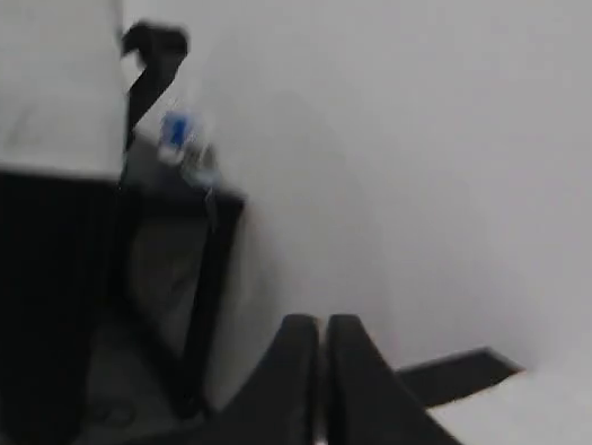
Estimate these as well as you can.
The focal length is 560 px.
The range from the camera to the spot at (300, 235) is 1123 mm.
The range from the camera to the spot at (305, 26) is 1026 mm.
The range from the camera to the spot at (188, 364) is 1511 mm.
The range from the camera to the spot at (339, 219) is 1016 mm.
